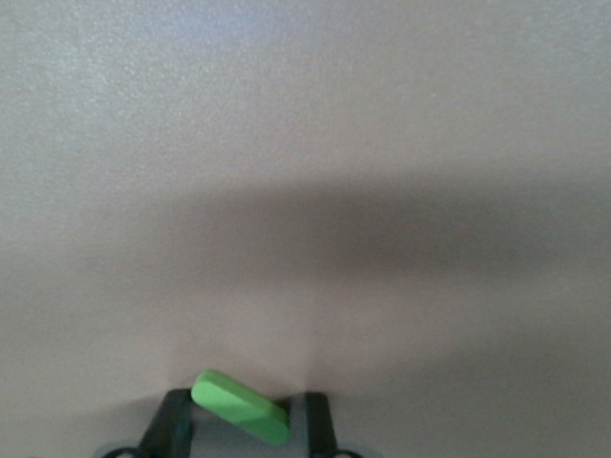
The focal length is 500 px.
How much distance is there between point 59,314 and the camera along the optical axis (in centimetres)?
14.7

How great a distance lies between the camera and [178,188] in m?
0.142

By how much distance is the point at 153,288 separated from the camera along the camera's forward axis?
147 mm

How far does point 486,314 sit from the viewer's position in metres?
0.152

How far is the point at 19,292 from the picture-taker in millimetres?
146

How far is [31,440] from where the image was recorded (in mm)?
154

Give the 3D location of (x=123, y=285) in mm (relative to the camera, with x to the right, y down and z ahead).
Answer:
(-55, 17, 146)

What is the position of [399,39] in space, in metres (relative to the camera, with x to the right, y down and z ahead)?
(0.025, -0.052, 0.137)

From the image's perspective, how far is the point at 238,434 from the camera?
0.157 meters

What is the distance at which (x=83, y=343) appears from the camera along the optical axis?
0.489 feet

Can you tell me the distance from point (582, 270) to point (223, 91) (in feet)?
0.385

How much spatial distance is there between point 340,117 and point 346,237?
34 mm

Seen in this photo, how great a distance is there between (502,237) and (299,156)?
64mm

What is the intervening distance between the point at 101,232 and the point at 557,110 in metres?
0.135

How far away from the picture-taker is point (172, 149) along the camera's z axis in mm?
140

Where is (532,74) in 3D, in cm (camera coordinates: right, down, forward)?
(6.2, -4.3, 14.0)

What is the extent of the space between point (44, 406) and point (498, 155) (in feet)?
0.522
